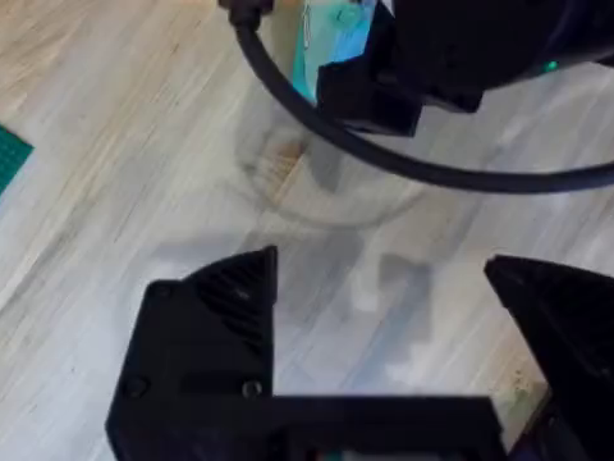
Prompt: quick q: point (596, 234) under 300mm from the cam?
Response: no

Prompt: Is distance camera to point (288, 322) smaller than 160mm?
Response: no

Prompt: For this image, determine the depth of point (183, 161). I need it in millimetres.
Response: approx. 401mm

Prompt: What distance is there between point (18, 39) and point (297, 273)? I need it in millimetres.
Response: approx. 323mm

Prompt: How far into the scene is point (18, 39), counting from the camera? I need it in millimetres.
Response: approx. 401mm

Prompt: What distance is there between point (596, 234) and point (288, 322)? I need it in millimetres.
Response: approx. 281mm

